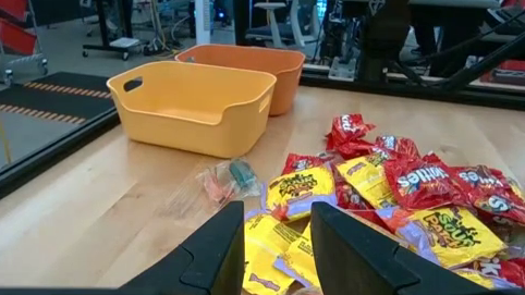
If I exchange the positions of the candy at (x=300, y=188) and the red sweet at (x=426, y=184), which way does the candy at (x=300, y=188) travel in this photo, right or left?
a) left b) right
b
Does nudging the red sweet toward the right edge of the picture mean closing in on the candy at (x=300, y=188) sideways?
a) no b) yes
a
